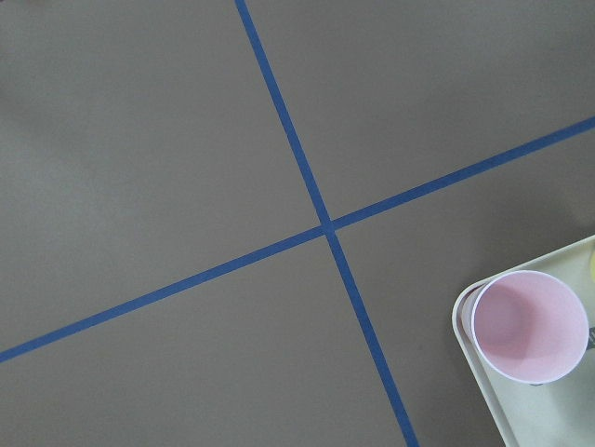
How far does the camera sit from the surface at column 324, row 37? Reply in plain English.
The surface at column 324, row 37 is at a depth of 439 millimeters.
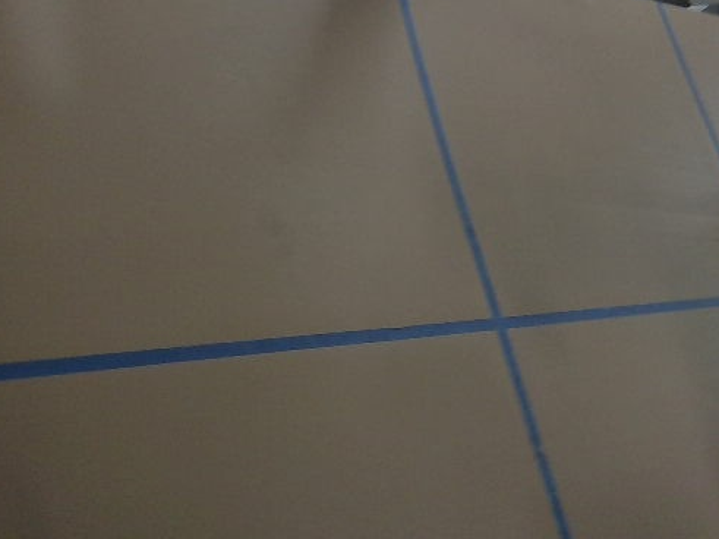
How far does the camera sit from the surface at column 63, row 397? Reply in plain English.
The surface at column 63, row 397 is at a depth of 398 millimeters.
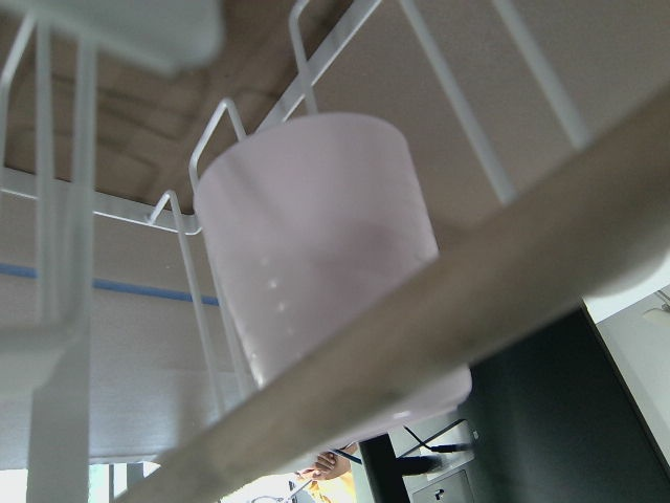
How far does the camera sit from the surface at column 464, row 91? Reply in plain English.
The surface at column 464, row 91 is at a depth of 258 millimeters.
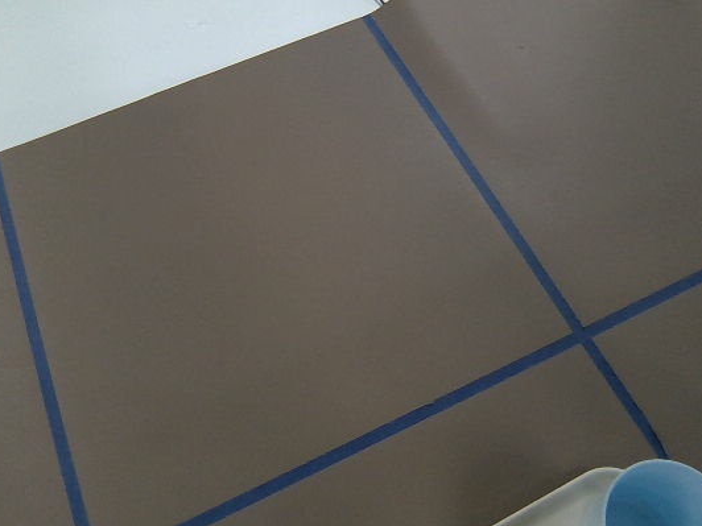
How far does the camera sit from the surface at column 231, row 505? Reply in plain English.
The surface at column 231, row 505 is at a depth of 440 millimeters.
